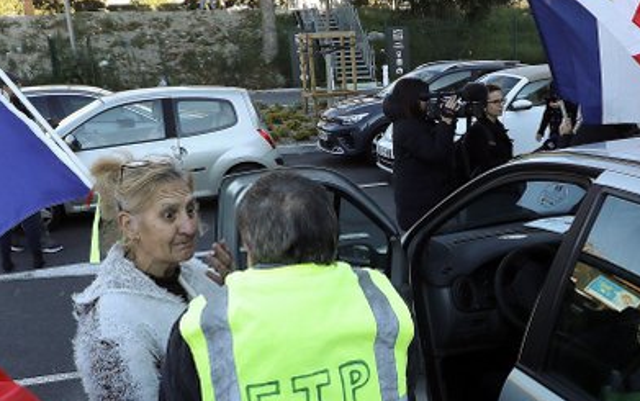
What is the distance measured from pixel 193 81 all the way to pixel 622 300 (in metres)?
29.5

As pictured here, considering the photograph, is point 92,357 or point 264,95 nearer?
point 92,357

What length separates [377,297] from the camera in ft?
5.23

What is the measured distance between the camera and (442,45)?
3027 cm

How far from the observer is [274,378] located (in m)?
1.47

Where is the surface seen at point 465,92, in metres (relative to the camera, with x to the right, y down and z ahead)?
(1.18, -0.85, 6.08)

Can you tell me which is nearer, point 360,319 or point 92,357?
point 360,319

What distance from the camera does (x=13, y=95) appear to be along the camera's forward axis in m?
2.49

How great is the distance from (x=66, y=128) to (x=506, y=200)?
6.39m

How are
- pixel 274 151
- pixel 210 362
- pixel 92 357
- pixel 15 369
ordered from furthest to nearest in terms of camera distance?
pixel 274 151 > pixel 15 369 > pixel 92 357 > pixel 210 362

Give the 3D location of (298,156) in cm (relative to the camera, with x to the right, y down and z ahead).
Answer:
(-33, -77, 1411)

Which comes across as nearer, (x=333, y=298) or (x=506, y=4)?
(x=333, y=298)

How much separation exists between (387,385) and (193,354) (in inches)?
15.9

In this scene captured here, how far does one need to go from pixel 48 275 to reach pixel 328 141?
644cm

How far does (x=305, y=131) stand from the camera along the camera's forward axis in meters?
15.9

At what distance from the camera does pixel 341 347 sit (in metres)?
1.50

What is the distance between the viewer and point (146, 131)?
364 inches

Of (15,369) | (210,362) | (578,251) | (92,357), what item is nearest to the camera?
(210,362)

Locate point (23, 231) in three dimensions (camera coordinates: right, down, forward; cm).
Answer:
(-289, 34, 792)

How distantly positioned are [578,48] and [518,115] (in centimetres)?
732

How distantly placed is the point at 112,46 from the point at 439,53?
12.9m

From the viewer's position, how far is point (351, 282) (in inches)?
62.0

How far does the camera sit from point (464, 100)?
602 cm
